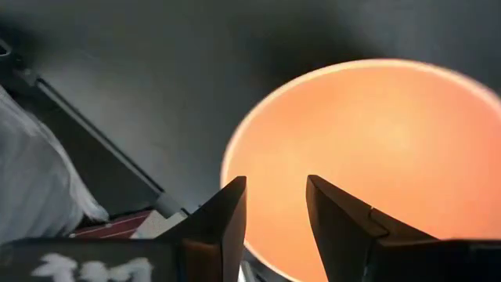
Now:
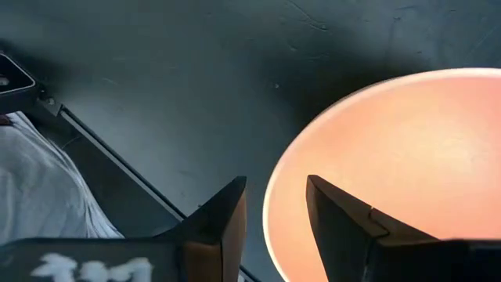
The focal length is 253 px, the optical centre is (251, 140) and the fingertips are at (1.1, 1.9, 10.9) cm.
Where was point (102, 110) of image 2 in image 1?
[80, 82]
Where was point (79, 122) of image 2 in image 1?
[57, 94]
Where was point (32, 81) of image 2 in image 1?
[6, 50]
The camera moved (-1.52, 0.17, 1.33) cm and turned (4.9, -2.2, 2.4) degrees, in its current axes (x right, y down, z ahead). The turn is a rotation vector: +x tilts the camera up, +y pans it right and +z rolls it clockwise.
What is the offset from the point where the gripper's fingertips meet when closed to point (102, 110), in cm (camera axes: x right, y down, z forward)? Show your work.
Same point in image 1: (80, 82)
Lens distortion: small
Without the rotation = (80, 82) rotated by (-4.9, 2.2, -2.4) degrees = (94, 112)
Disparity in x = 94 - 102 = -8 px, too small to triangulate
Depth by eye: about 23.0 cm
Right of the camera: about -13.7 cm
Down from the camera: about -2.8 cm
Offset = (right, down, depth) - fingertips = (-13.7, -2.8, 23.0) - (1.1, 1.9, 10.9) = (-14.8, -4.7, 12.1) cm
Between the fingers? no
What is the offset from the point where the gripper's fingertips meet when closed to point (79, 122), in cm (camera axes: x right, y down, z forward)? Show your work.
Same point in image 1: (57, 94)
Lens distortion: small
Without the rotation = (57, 94) rotated by (-4.9, 2.2, -2.4) degrees = (73, 125)
Disparity in x = 73 - 79 = -6 px, too small to triangulate
Depth by eye: about 24.4 cm
Right of the camera: about -16.8 cm
Down from the camera: about -1.8 cm
Offset = (right, down, depth) - fingertips = (-16.8, -1.8, 24.4) - (1.1, 1.9, 10.9) = (-17.9, -3.7, 13.5) cm
Between the fingers? no
